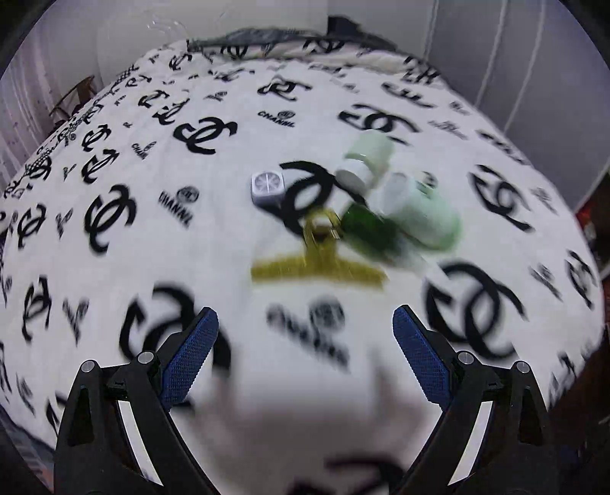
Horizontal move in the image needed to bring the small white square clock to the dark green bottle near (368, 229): right.
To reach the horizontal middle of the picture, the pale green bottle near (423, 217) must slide left.
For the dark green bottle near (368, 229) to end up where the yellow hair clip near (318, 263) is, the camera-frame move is 41 mm left, 28 mm down and 2 mm back.
